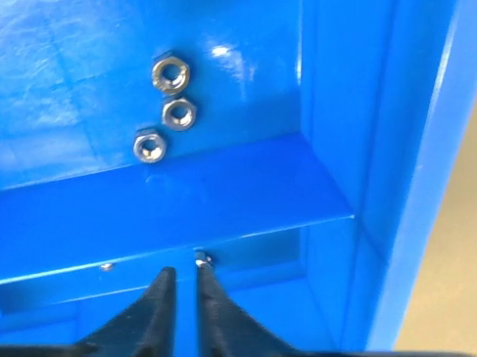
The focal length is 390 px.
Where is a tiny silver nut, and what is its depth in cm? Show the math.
Position in the image: (180, 123)
Endpoints: (163, 113), (195, 113)
Apparent size = 195 − 163 = 32 px
Actual size ≈ 1.3 cm
Depth = focal length × actual size ÷ apparent size = 390 × 1.3 ÷ 32 = 15.8 cm
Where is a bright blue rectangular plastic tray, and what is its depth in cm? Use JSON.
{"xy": [333, 92], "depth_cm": 12.9}
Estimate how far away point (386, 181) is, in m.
0.106
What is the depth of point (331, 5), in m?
0.118
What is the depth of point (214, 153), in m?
0.167
